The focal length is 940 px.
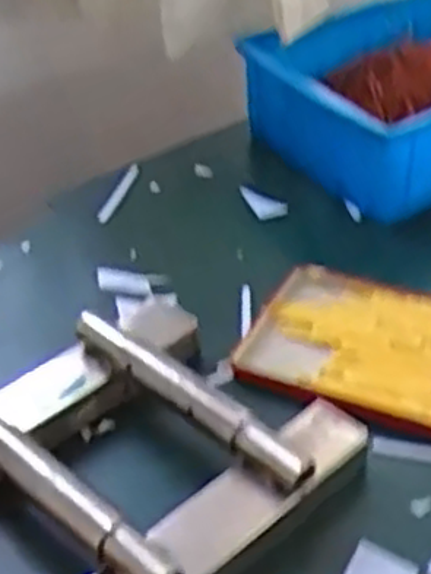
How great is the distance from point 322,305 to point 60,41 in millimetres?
578

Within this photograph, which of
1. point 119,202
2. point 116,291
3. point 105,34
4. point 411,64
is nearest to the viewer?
point 116,291

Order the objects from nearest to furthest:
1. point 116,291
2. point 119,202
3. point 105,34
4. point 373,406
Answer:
point 373,406 → point 116,291 → point 119,202 → point 105,34

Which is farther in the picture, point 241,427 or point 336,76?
point 336,76

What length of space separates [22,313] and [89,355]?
0.309 feet

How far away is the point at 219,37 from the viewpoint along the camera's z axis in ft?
2.732

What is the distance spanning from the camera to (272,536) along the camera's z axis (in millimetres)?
469

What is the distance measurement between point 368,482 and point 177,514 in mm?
112

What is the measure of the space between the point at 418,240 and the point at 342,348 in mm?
160

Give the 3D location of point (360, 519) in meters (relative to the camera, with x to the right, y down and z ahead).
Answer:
(0.078, 0.125, 0.496)

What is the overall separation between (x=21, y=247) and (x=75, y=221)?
0.052 metres

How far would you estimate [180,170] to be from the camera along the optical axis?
761 mm

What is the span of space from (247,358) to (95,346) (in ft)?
0.306

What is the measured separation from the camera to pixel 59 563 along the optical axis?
0.507 m

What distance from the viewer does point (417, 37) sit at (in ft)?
2.720

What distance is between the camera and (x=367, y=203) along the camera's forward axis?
717mm

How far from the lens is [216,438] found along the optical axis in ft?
1.637

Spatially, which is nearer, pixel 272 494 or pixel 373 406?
pixel 272 494

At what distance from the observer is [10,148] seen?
1.109 meters

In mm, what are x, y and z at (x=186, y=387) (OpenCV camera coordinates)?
(-16, 55, 515)

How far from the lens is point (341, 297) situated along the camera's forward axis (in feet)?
2.048

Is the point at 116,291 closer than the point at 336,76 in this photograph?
Yes

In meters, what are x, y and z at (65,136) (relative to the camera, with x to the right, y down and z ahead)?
(-0.167, -0.168, 1.088)
